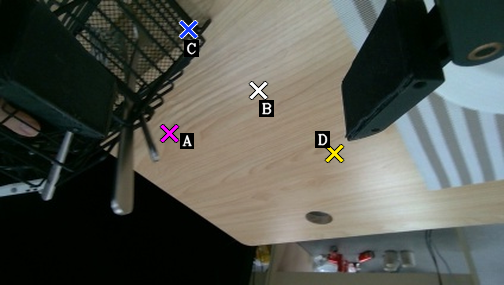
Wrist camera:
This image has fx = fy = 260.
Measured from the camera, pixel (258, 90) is 11.6 inches away.
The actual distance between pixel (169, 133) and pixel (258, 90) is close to 6.6 inches.
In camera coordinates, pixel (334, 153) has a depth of 13.6 inches.
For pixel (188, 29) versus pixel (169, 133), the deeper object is pixel (169, 133).
